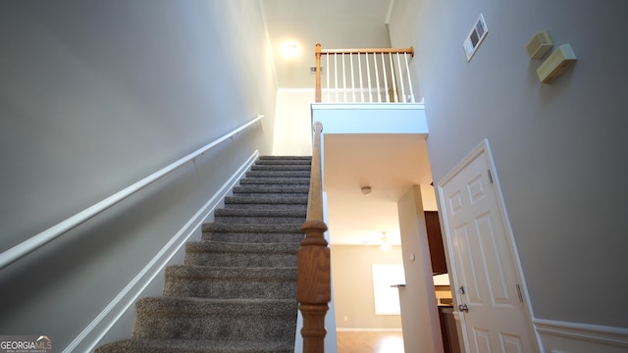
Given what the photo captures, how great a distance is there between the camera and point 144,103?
157 centimetres

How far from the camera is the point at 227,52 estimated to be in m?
2.95

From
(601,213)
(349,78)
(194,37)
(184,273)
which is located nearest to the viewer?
(601,213)

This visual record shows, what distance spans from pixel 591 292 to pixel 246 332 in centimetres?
154

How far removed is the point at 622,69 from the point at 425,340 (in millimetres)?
3436

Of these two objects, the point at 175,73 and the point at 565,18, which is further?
the point at 175,73

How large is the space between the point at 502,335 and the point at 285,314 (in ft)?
4.49

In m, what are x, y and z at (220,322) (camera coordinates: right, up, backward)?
(-0.49, -0.76, -1.48)

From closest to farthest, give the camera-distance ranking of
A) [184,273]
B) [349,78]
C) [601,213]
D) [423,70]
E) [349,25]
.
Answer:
[601,213] < [184,273] < [423,70] < [349,25] < [349,78]

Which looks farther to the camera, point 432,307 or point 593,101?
point 432,307

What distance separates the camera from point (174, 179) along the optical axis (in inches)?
74.1

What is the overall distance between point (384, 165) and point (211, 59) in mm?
2217

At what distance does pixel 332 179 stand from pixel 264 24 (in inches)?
115

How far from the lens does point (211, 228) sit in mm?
2232

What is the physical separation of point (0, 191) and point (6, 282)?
11.3 inches

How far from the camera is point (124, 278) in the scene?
1.41 m

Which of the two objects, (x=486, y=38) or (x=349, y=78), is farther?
(x=349, y=78)

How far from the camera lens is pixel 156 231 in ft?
5.51

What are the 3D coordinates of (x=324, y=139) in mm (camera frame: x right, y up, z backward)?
(110, 392, -3027)

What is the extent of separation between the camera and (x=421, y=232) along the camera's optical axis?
3.76 meters

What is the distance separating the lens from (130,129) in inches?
57.5

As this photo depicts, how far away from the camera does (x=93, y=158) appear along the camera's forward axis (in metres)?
1.21

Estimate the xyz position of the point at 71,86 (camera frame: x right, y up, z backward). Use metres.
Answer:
(-0.95, 0.35, -1.11)
